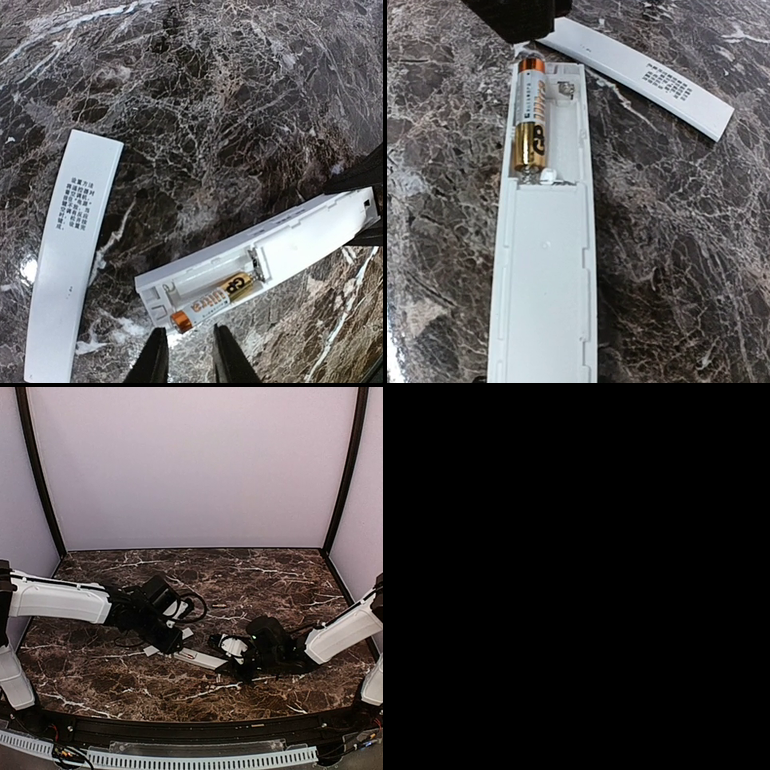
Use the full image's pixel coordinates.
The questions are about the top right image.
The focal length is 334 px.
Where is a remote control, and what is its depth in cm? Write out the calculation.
Location: (545, 280)
Edges: (494, 258), (596, 258)
Size in pixels = 596 - 494 = 102 px
True size: about 2.9 cm
Distance = focal length * true size / size in pixels = 334 * 2.9 / 102 = 9.5 cm
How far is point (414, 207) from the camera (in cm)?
12.4
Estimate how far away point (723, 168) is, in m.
0.14
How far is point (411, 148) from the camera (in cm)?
13.5
